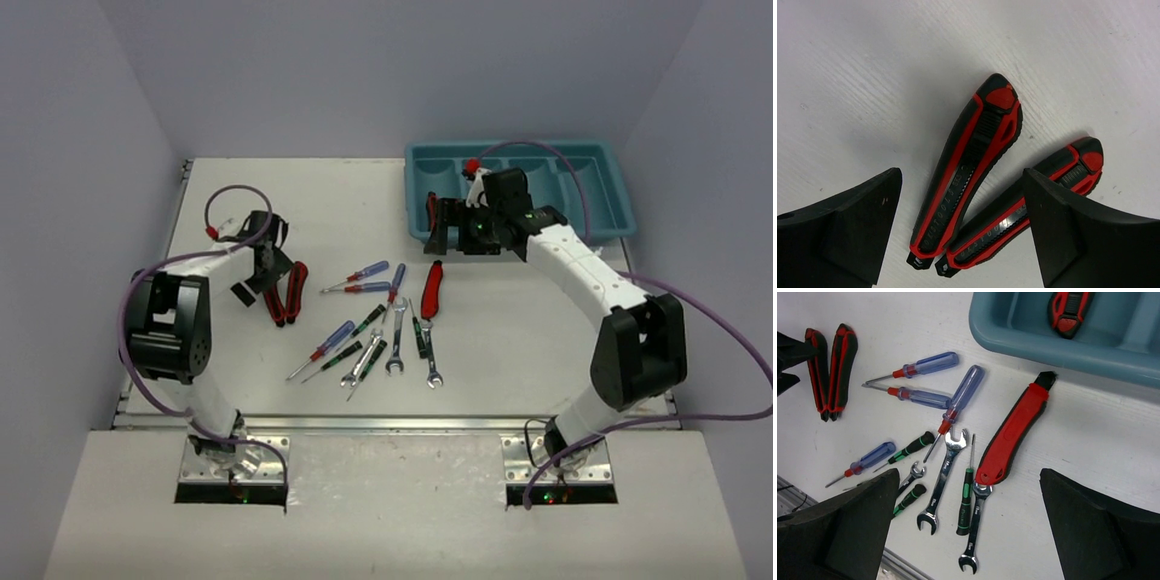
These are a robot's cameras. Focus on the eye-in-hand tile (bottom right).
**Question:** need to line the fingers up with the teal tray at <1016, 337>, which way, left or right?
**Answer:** right

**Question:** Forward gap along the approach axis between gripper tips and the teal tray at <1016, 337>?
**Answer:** 10.6 centimeters

